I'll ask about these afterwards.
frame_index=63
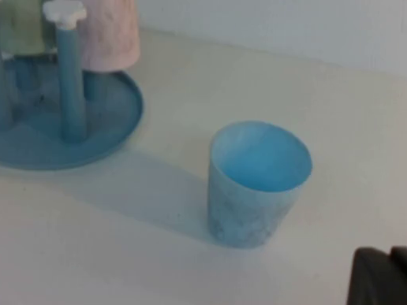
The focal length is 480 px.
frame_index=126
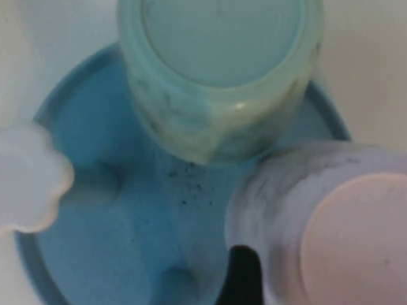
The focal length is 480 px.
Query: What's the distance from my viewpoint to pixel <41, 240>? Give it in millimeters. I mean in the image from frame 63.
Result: 382 mm
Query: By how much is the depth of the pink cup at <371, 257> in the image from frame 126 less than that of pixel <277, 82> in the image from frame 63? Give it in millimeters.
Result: 458 mm
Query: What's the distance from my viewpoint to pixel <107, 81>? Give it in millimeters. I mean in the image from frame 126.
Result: 283 mm
